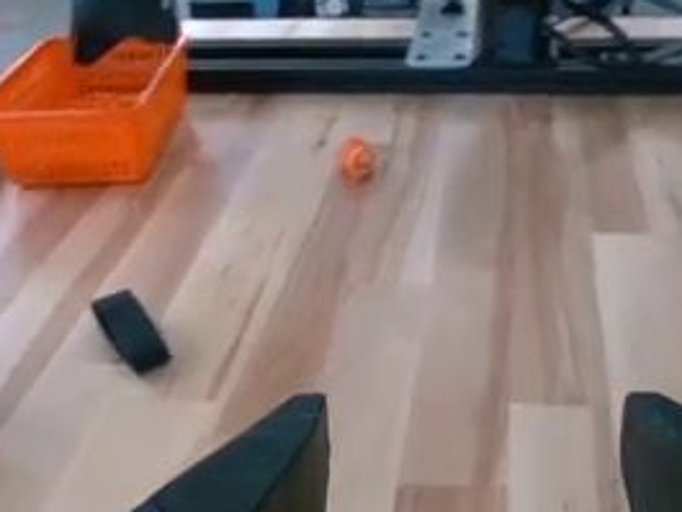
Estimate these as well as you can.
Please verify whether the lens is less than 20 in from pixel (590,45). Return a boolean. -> false
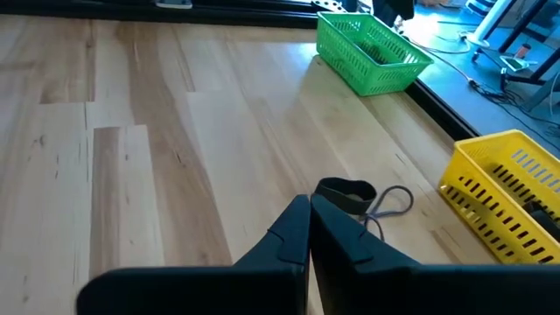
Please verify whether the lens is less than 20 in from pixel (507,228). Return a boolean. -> true
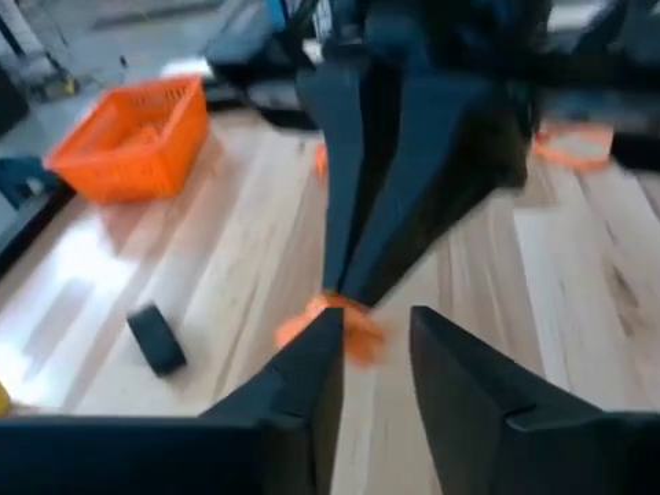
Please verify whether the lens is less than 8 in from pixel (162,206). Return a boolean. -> false
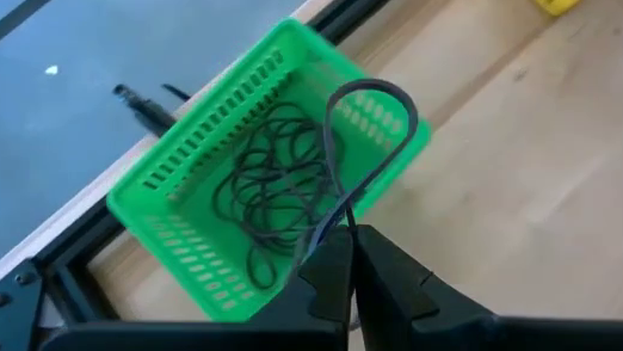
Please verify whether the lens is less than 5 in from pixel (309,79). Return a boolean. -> false
